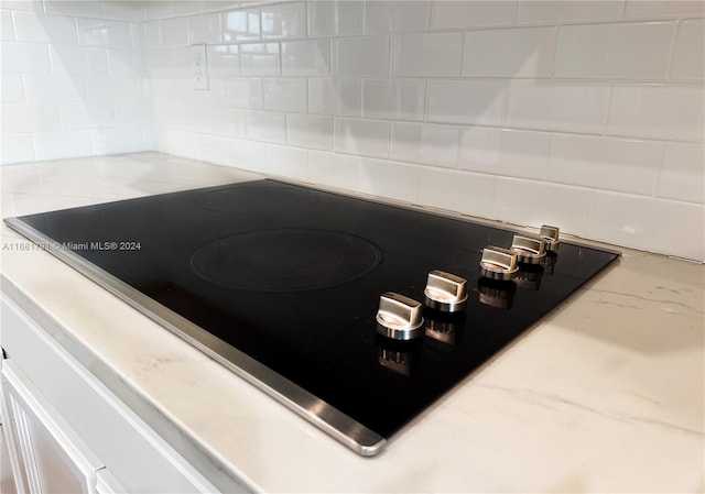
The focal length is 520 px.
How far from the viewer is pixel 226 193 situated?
45.4 inches

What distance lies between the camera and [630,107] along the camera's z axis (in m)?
0.75

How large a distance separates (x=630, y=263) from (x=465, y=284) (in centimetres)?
33

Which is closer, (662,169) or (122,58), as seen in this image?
(662,169)

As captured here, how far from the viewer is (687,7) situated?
674 millimetres

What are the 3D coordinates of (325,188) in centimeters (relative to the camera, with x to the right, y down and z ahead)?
(-6, -13, 120)

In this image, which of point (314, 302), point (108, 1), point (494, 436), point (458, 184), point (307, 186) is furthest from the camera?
point (108, 1)

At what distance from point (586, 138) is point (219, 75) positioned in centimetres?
97

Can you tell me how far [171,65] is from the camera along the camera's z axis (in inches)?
61.1

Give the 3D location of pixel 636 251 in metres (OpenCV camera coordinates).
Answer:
(0.43, 0.01, 0.79)

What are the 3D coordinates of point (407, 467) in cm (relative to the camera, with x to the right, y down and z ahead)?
(4, 15, 36)

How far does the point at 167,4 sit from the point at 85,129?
442 millimetres

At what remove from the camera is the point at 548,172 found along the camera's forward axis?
2.79 ft

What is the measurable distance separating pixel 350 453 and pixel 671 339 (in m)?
0.37

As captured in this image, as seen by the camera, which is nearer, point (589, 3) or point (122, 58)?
point (589, 3)

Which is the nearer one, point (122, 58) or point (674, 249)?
point (674, 249)

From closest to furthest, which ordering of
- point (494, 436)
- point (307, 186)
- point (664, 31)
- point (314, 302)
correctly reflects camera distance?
point (494, 436)
point (314, 302)
point (664, 31)
point (307, 186)

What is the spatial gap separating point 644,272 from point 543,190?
0.70 feet

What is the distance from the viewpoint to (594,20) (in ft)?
2.46

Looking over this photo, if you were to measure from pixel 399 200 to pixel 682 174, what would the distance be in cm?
50

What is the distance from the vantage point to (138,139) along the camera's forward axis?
1.70 metres

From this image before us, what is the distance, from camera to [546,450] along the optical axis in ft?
1.22

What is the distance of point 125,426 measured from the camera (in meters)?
0.50
